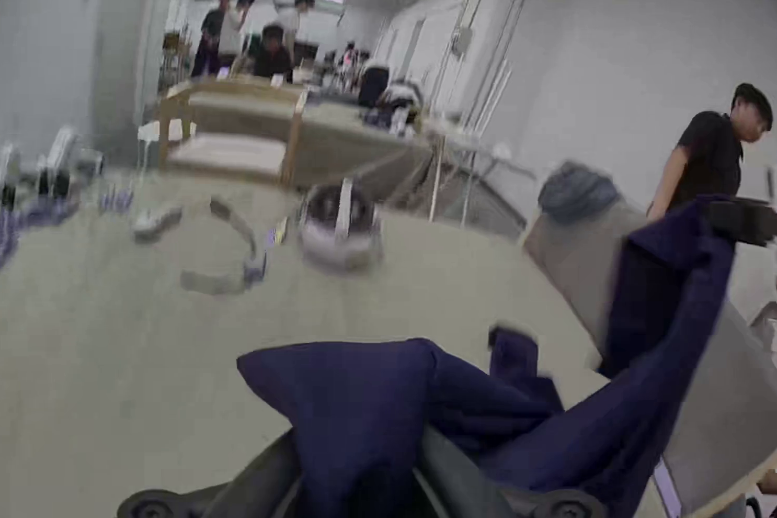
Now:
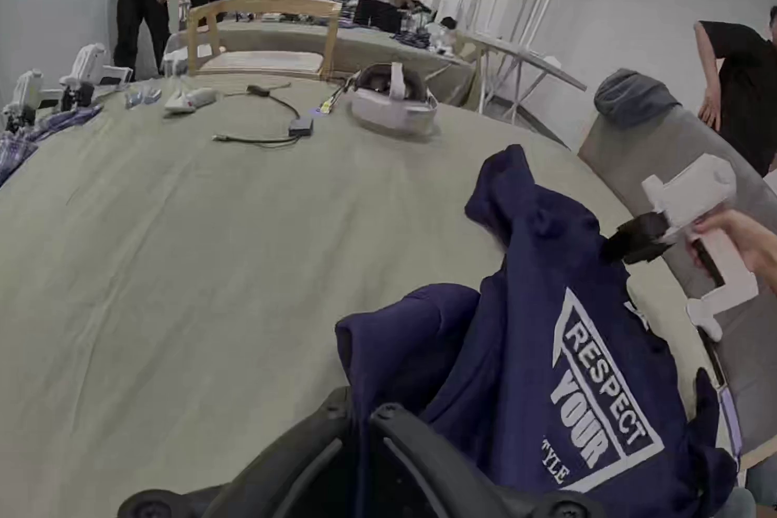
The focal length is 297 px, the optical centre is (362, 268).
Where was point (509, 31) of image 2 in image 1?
[469, 106]
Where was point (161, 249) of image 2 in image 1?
[141, 399]
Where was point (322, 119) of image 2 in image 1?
[274, 251]
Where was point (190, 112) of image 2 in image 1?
[154, 237]
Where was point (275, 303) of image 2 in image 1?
[232, 453]
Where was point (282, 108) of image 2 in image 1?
[239, 238]
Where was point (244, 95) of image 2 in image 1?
[207, 215]
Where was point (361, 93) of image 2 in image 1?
[310, 227]
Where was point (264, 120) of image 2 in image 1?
[221, 253]
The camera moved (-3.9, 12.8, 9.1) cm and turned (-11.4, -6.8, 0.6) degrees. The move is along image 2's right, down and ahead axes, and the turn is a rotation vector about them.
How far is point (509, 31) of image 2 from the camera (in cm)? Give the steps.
Match in image 1: (469, 106)
Lens distortion: too large to triangulate
Depth by eye ~ 238.4 cm
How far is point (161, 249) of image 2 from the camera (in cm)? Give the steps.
Match in image 1: (141, 399)
Lens distortion: too large to triangulate
Depth by eye ~ 26.4 cm
